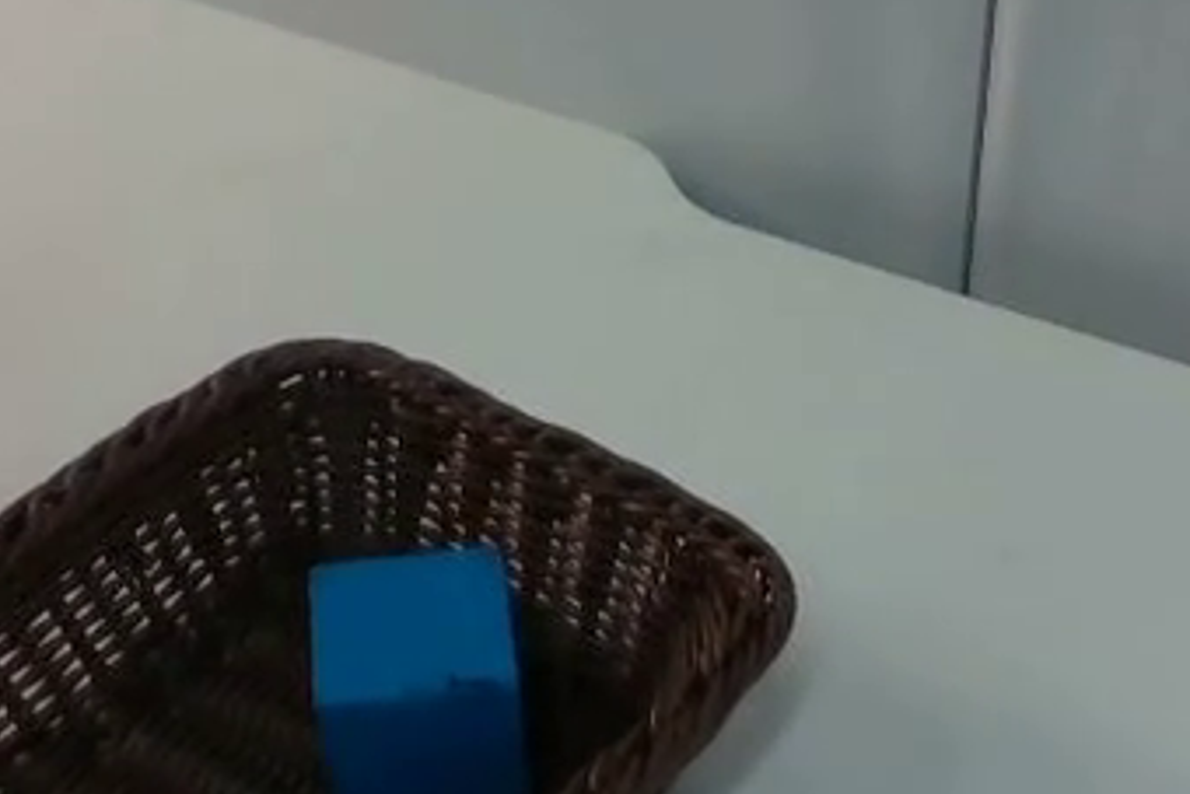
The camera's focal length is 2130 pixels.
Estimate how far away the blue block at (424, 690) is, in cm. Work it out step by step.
Actual span ≈ 4.9 cm
Edge pixels: (313, 702), (518, 681)
Apparent span = √((518 − 313)² + (702 − 681)²) = 206 px
Distance from the camera = focal length × actual span ÷ apparent span = 2130 × 4.9 ÷ 206 = 50.7 cm
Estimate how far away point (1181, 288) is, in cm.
71.9
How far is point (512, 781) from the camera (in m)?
0.54
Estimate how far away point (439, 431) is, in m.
0.59
